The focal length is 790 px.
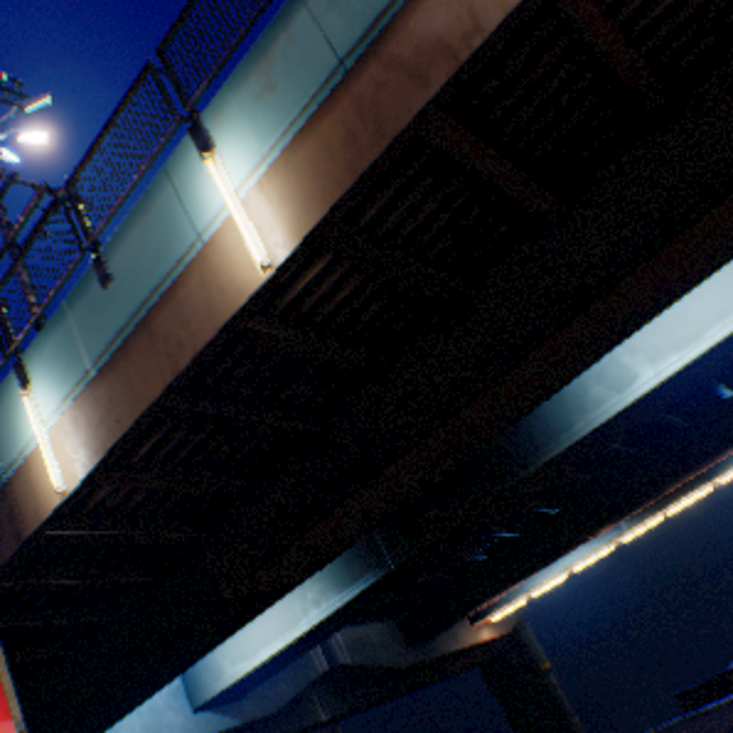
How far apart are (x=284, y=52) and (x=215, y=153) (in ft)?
4.85

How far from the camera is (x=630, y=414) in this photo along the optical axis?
1644 cm

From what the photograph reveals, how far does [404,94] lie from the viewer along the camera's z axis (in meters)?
8.70

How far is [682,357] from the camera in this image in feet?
49.9

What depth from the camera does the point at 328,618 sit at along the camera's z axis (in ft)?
65.6

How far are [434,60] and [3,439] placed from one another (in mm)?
9065

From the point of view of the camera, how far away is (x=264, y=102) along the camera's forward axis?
9.95 metres

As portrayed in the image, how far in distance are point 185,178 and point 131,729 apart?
1632 cm

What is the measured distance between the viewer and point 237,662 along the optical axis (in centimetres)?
2141

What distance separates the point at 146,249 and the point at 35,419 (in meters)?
3.40

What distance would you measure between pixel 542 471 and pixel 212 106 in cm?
1040

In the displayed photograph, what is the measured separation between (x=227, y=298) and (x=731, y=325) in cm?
973

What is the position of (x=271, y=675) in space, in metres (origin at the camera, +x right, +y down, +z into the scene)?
(-2.91, 9.53, 23.19)

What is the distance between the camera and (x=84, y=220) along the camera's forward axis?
11819mm

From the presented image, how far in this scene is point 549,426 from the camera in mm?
16663

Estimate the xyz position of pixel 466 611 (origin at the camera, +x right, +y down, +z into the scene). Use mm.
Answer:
(3986, 9864, 30403)

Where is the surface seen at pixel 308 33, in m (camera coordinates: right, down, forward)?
(-0.66, -3.76, 9.61)

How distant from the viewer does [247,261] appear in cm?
989
